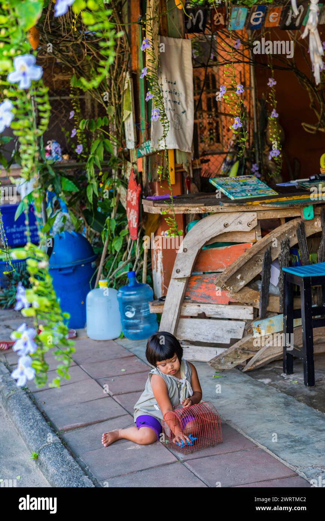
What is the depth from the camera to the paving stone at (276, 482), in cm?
275.8
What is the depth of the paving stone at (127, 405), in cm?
400.6
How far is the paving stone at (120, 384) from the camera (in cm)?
430.9
